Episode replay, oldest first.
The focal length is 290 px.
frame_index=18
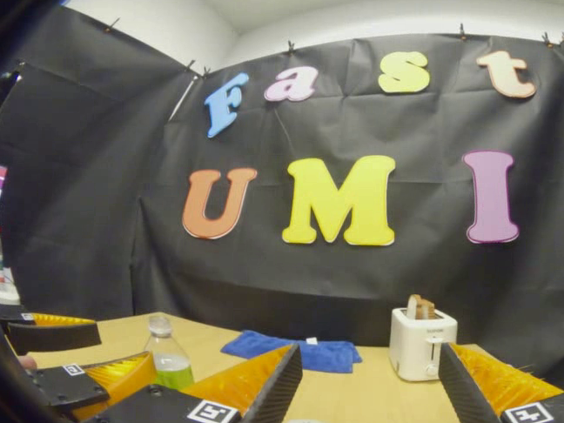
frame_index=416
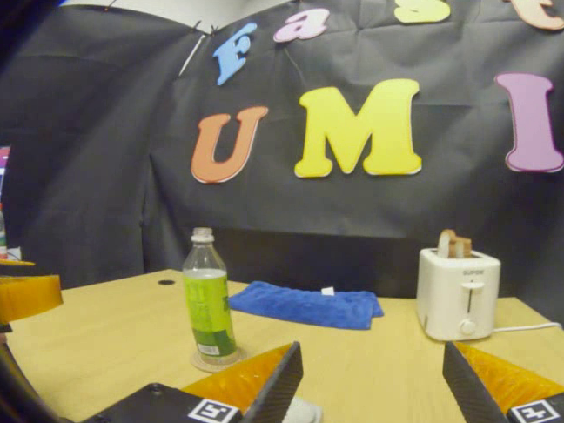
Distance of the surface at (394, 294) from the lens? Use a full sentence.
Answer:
Along the camera's viewing axis, the surface at (394, 294) is 685 mm out.
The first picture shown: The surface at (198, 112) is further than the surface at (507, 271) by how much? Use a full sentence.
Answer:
How much farther the surface at (198, 112) is than the surface at (507, 271) from the camera: 895 mm.
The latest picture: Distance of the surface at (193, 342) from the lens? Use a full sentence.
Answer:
The range from the camera to the surface at (193, 342) is 420 mm.
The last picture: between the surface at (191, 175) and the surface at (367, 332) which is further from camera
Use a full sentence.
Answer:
Of the surface at (191, 175) and the surface at (367, 332), the more distant from the viewpoint is the surface at (191, 175).
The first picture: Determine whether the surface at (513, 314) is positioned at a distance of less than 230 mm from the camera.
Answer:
Nope
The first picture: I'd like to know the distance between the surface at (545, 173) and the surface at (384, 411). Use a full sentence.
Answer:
The distance from the surface at (545, 173) to the surface at (384, 411) is 880 mm.
